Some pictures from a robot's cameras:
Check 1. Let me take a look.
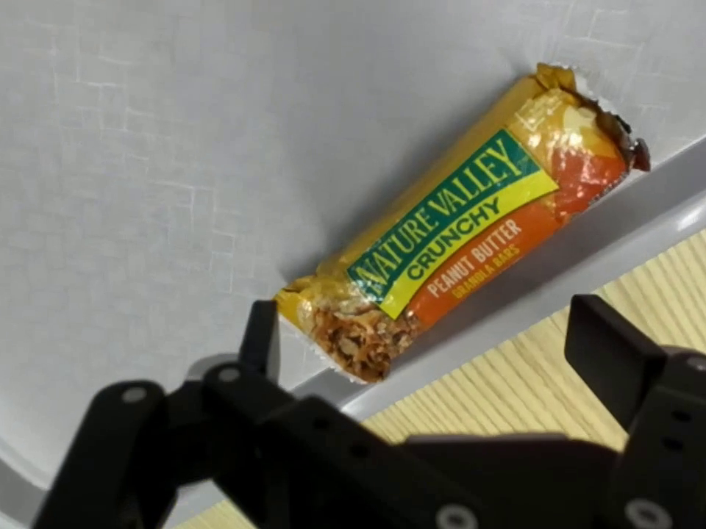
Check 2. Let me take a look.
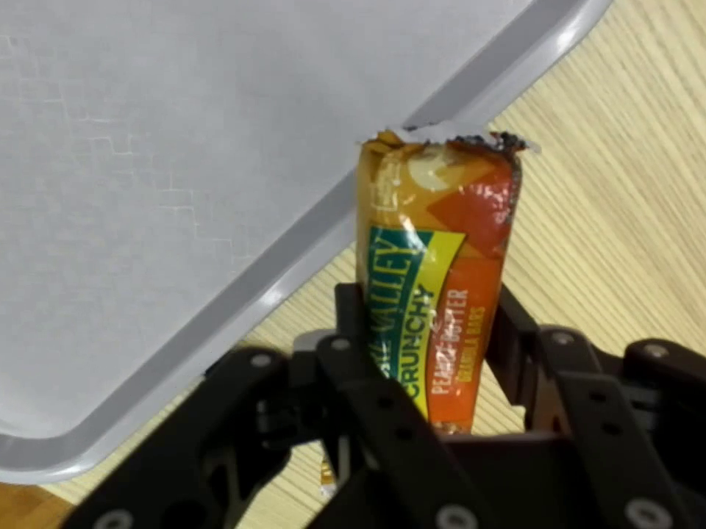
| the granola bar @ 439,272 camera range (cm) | 13.7 |
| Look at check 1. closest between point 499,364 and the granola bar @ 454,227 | granola bar @ 454,227 |
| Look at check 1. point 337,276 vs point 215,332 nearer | point 337,276 |
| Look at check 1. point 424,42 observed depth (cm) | 17.2 |
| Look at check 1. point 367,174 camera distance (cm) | 18.9 |
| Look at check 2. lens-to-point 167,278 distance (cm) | 25.6 |
